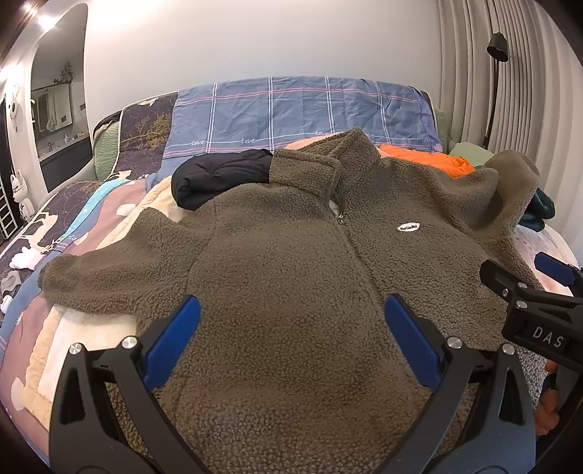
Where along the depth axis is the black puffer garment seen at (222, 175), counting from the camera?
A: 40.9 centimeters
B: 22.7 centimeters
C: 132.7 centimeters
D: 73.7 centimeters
A
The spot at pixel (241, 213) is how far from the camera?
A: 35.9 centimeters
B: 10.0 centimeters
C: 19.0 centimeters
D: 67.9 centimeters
A
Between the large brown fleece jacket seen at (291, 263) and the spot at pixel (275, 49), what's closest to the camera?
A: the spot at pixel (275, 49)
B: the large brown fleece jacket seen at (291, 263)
B
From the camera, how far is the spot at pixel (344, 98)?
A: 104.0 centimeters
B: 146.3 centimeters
A
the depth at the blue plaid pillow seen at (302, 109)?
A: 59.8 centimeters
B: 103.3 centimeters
B
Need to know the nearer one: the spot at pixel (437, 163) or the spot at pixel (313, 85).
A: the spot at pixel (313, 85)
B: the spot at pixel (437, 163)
B
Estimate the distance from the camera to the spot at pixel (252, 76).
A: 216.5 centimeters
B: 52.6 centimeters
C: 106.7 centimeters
C
